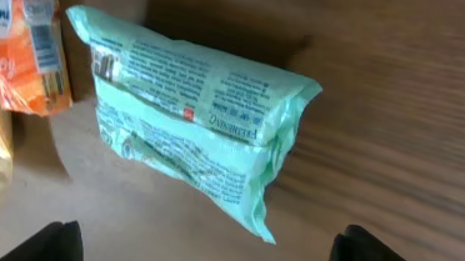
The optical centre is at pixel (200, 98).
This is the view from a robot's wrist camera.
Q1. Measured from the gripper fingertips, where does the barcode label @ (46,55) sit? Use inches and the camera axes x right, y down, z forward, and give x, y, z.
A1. (-3.7, -2.4, 5.9)

